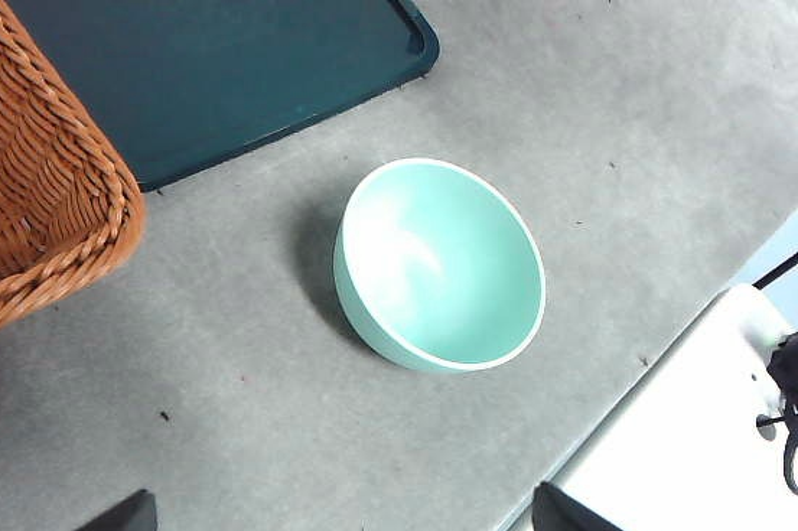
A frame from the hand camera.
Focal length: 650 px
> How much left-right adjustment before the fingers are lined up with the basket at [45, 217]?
left: 13.8 centimetres
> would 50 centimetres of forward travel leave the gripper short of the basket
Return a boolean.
false
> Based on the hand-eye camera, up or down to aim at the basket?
up
